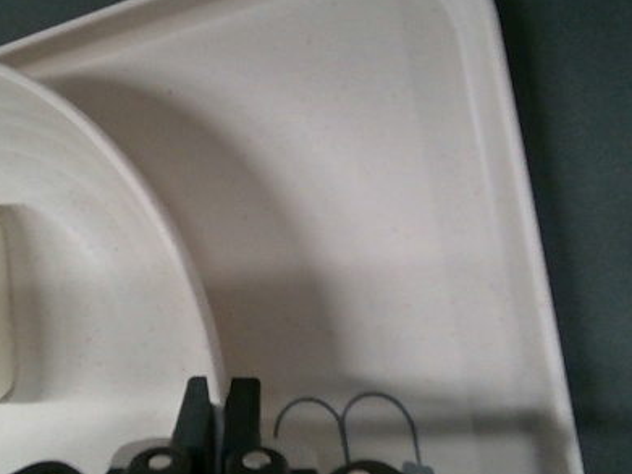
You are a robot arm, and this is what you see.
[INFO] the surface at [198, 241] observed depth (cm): 18.9
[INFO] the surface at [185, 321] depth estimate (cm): 18.0
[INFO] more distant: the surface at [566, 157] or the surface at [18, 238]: surface at [18, 238]
